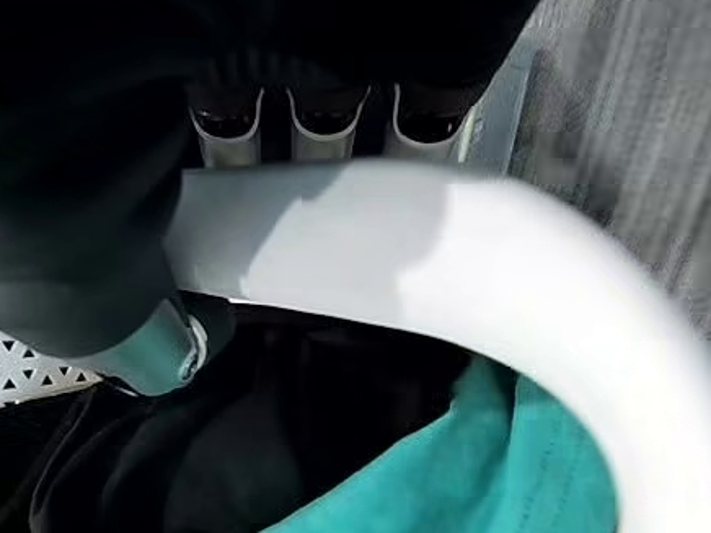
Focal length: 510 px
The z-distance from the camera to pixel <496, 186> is 8.9 centimetres.
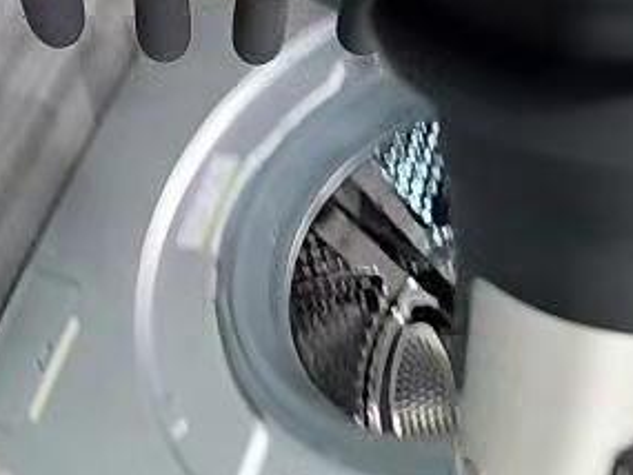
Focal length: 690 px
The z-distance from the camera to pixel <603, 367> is 7.5 centimetres.
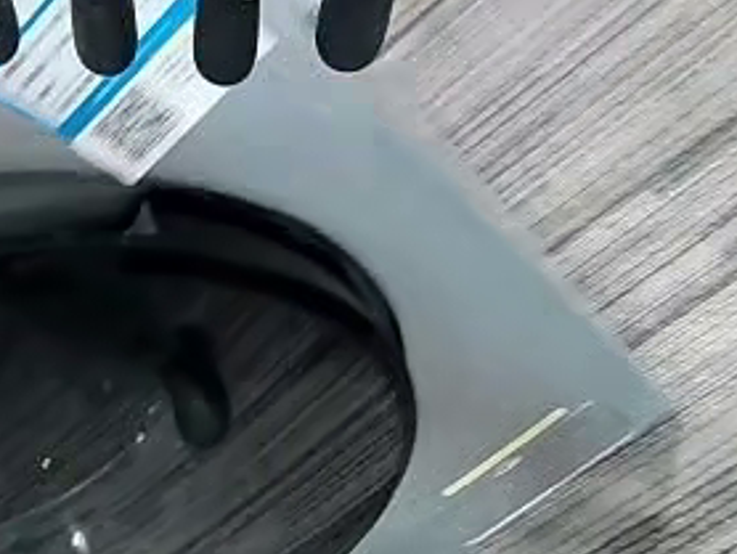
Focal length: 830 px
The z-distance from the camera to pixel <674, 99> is 75.6 centimetres.
